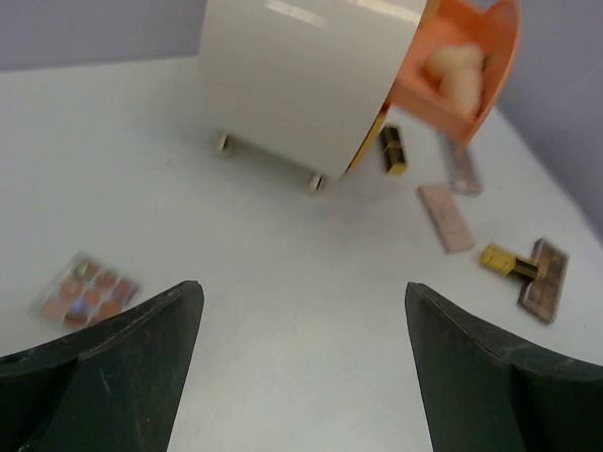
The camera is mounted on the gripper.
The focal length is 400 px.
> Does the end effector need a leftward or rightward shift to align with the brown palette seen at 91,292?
left
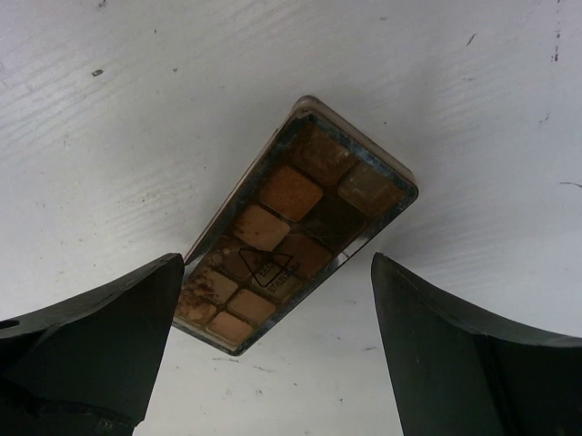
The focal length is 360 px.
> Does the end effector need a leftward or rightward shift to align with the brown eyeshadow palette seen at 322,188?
right
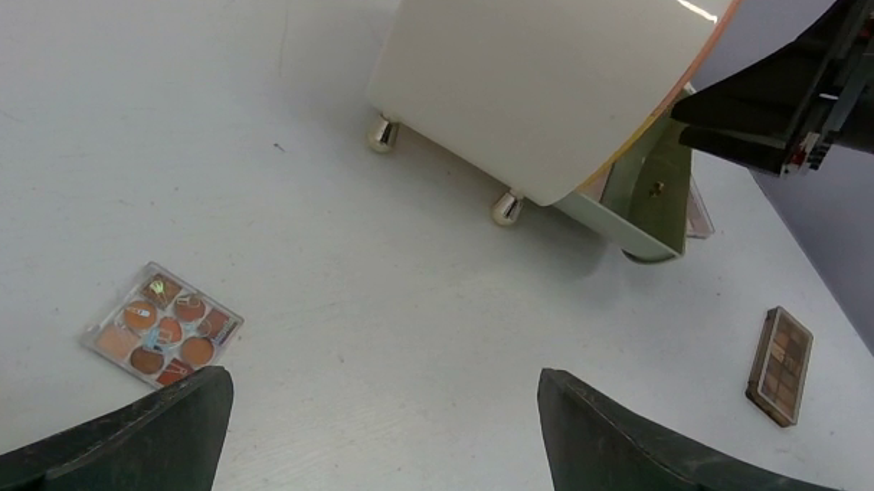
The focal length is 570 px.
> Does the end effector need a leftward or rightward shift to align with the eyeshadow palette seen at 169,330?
left
